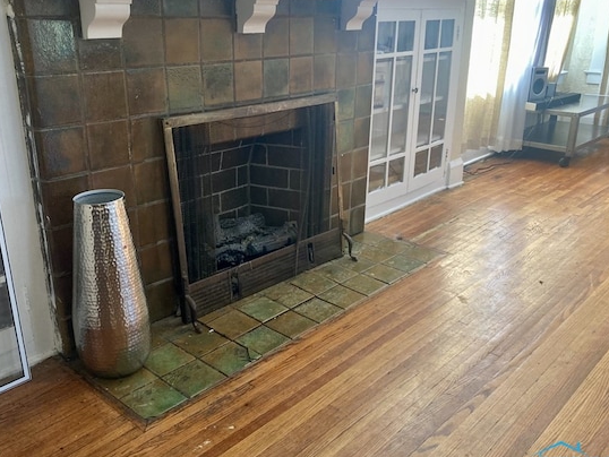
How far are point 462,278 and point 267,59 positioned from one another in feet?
4.65

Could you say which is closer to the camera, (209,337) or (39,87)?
(39,87)

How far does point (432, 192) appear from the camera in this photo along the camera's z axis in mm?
4168

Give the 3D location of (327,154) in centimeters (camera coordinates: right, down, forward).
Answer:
(12, -37, 286)

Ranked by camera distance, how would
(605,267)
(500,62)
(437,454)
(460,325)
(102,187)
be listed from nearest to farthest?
(437,454) < (102,187) < (460,325) < (605,267) < (500,62)

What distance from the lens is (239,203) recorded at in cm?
300

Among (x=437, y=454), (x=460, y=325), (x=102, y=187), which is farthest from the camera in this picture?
(x=460, y=325)

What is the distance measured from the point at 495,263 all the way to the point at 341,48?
4.53 ft

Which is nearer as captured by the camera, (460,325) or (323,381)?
(323,381)

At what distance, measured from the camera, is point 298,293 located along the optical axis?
2635 millimetres

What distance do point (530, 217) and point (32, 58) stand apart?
3.07 m

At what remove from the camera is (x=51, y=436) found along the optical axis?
1752mm

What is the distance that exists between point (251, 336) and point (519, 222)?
2135 mm

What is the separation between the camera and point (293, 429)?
180 cm

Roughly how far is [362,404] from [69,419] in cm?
96

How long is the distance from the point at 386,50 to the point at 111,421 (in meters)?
2.50

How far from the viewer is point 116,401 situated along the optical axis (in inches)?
74.7

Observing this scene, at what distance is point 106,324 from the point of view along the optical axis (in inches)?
75.2

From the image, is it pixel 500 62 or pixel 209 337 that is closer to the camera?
pixel 209 337

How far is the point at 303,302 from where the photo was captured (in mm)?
2554

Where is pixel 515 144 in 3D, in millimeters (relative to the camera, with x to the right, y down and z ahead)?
(1909, -763, 5146)

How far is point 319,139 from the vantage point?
9.29 ft

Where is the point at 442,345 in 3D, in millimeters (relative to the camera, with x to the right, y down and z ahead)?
(546, 465, 2262)
